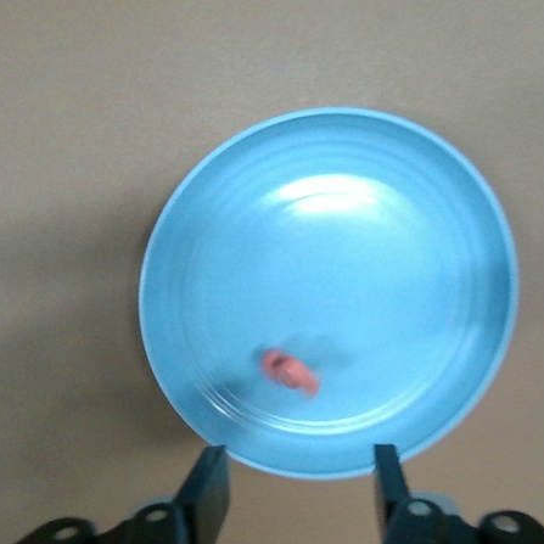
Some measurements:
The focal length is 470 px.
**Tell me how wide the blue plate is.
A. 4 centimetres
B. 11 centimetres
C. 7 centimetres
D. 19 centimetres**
D

